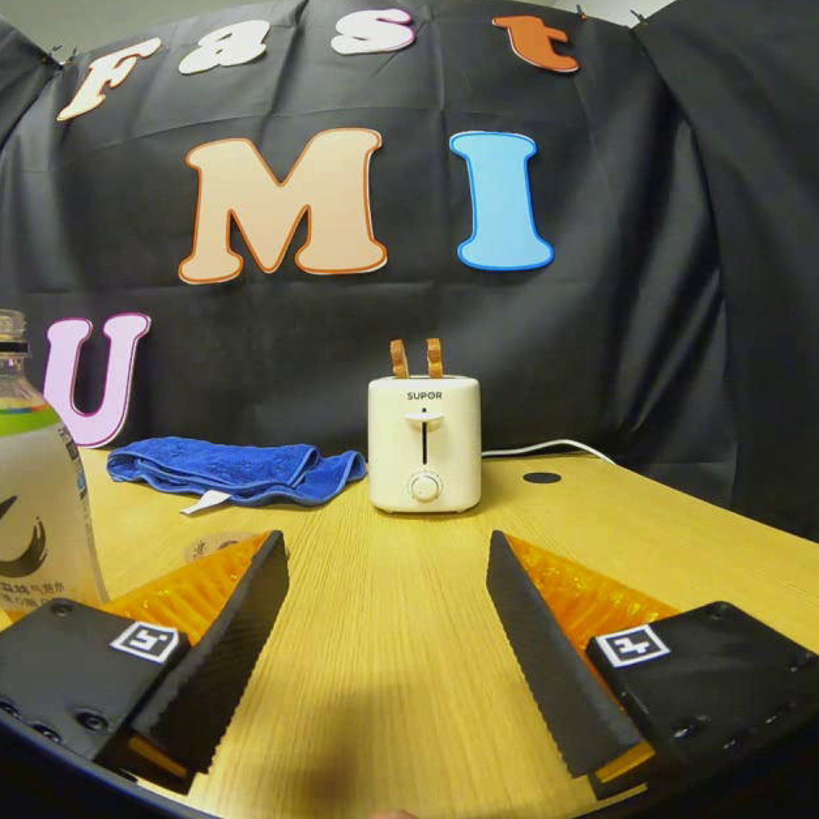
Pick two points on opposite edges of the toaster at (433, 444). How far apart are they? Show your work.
Physical size ≈ 12.4 cm
Opposite edges: (369, 444), (480, 444)
Size in pixels = 480 - 369 = 111 px
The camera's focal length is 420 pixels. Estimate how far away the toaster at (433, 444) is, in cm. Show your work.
Depth = focal length × physical size / size in pixels = 420 × 12.4 / 111 = 46.9 cm
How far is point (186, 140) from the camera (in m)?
0.680
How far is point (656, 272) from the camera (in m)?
0.689
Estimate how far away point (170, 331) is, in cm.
71.9
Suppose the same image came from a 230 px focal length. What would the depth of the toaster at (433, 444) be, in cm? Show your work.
Depth = focal length × physical size / size in pixels = 230 × 12.4 / 111 = 25.7 cm
